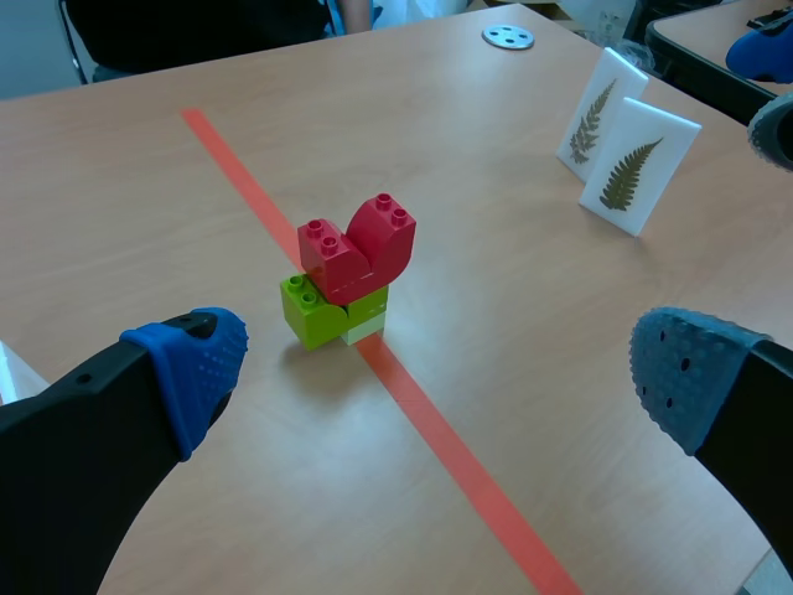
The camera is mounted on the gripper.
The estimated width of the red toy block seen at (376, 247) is 0.043 m.
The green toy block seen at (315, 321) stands 0.055 m high.
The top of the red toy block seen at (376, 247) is 0.104 m above the tabletop.
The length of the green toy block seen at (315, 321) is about 0.048 m.
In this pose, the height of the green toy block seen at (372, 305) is 0.044 m.
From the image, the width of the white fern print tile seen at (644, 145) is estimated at 0.058 m.
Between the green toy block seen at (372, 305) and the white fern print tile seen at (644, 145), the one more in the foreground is the green toy block.
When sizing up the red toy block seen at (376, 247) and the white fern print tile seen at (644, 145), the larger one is the white fern print tile.
